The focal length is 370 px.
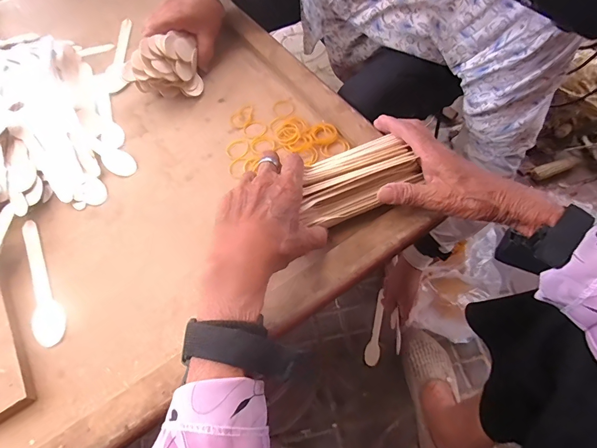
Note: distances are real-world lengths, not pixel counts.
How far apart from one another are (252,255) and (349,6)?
1.346 ft

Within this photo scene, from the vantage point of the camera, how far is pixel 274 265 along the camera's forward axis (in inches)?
11.15

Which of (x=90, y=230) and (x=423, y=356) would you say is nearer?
(x=90, y=230)

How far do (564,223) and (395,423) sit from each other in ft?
1.70

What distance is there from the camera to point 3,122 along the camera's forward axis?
46.2 centimetres

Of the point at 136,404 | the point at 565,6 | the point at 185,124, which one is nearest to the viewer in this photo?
the point at 565,6

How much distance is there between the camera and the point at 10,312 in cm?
36.4

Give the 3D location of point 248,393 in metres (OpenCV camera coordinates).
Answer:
(-0.032, 0.108, 0.237)

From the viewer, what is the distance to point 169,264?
384 millimetres

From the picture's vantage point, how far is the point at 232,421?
0.23 m

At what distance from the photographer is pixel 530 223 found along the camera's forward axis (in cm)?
31.8

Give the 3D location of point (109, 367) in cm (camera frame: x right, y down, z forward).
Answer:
(-17.1, 13.0, 33.8)

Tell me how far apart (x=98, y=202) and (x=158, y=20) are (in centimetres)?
25.0

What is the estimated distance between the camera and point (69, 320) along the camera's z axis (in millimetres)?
362

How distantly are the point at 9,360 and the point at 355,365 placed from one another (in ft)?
1.82

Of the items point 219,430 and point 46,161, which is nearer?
point 219,430

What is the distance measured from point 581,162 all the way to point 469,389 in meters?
0.63

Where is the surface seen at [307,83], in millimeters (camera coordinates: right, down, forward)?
(12, -182, 485)

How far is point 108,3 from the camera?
2.114ft

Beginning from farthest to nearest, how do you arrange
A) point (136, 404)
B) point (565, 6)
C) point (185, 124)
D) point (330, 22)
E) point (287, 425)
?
point (287, 425), point (330, 22), point (185, 124), point (136, 404), point (565, 6)

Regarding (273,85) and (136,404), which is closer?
(136,404)

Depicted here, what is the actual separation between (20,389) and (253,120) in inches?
14.26

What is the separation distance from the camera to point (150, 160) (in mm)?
455
